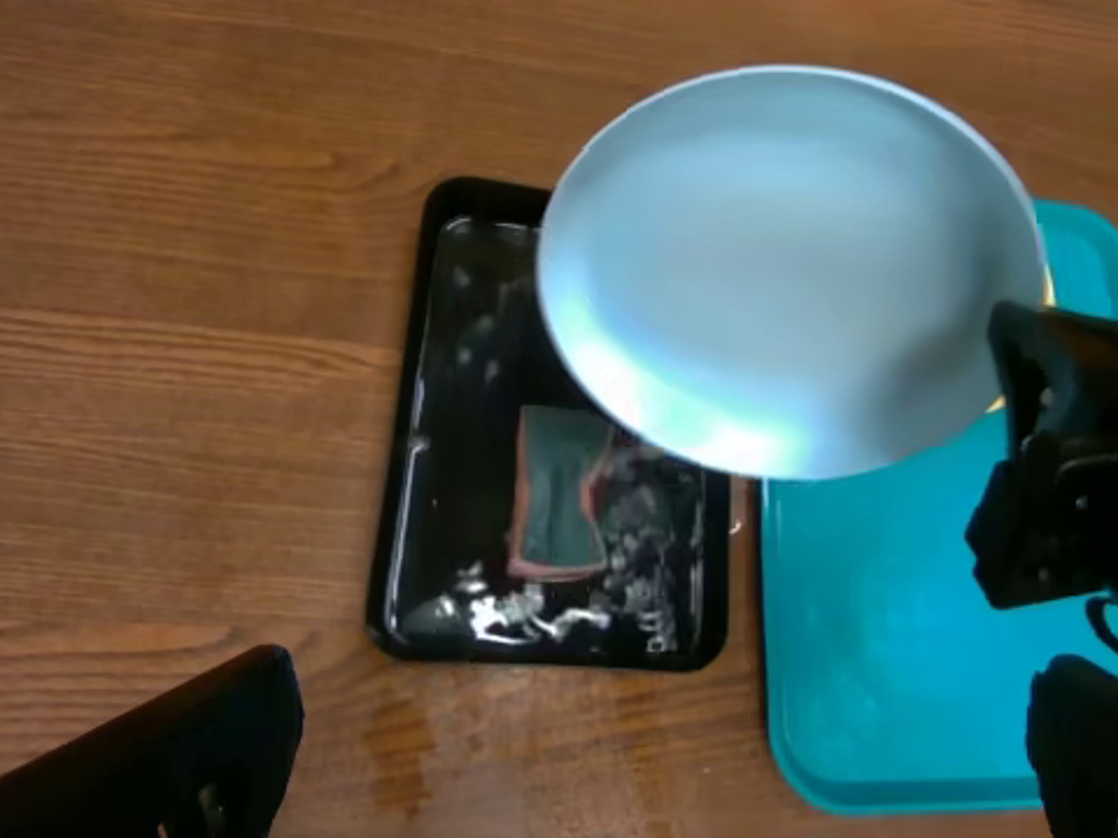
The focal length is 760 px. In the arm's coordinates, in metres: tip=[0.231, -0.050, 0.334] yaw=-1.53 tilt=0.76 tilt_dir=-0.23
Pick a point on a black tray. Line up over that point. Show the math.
Black tray: pixel (490, 371)
Where the gripper would land: (509, 644)
Error right in the picture ≈ -0.021 m
Error up in the picture ≈ 0.153 m
Picture right, in the arm's axes = (cos(yaw), sin(yaw)) = (cos(-1.53), sin(-1.53)) = (0.041, -0.999)
Picture up, in the arm's axes = (-sin(yaw), cos(yaw)) = (0.999, 0.041)
Move = error right * picture right + error up * picture up = -0.021 * (0.041, -0.999) + 0.153 * (0.999, 0.041) = (0.152, 0.027) m
Target = tip + move = (0.231, -0.050) + (0.152, 0.027) = (0.383, -0.023) m
Length of the move = sqrt(0.152^2 + 0.027^2) = 0.154 m
Already lined up (within 0.02 m)? 0.154 >= 0.02, so no
